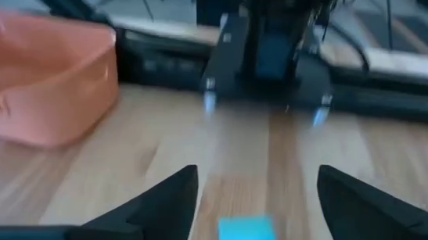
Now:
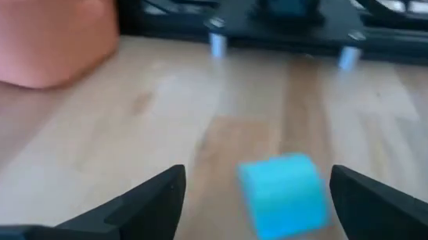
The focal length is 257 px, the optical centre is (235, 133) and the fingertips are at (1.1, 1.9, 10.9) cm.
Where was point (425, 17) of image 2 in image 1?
[380, 74]
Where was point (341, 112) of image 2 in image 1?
[313, 168]
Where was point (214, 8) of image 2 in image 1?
[204, 62]
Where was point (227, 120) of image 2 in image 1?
[220, 177]
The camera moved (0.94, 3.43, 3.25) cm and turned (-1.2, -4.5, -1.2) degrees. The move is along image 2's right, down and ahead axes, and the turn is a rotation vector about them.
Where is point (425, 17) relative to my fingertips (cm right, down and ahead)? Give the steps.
In image 1: (380, 74)
Lens distortion: small
With the camera's turn undone = (380, 74) rotated by (1.2, 4.5, 1.2) degrees = (410, 69)
Disparity in y = 69 - 17 = 52 px
Pixels from centre = 69 - 133 = -64 px
Depth = (focal length * move down - pixels from centre * move ahead) / disparity = (257 * 3.43 - (-64) * 3.25) / 52 = (881.51 - (-208)) / 52 = 1089.51 / 52 = 21.0 cm
Right of the camera ~ 15.7 cm
Down from the camera ~ -9.6 cm
Offset = (right, down, depth) - fingertips = (15.7, -9.6, 21.0) - (1.1, 1.9, 10.9) = (14.6, -11.5, 10.1) cm
Between the fingers? no
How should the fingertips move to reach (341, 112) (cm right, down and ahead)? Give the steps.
In image 1: (313, 168)
Lens distortion: small
With the camera's turn undone = (313, 168) rotated by (1.2, 4.5, 1.2) degrees = (335, 165)
Disparity in y = 165 - 112 = 53 px
Pixels from centre = 165 - 133 = 32 px
Depth = (focal length * move down - pixels from centre * move ahead) / disparity = (257 * 3.43 - 32 * 3.25) / 53 = (881.51 - 104) / 53 = 777.51 / 53 = 14.7 cm
Right of the camera = (x - centre x) * depth / focal length = (341 - 235) * 14.7 / 257 = 6.1 cm
Down from the camera = (y - centre y) * depth / focal length = (112 - 133) * 14.7 / 257 = -1.2 cm
Offset = (right, down, depth) - fingertips = (6.1, -1.2, 14.7) - (1.1, 1.9, 10.9) = (5.0, -3.1, 3.8) cm
Between the fingers? no
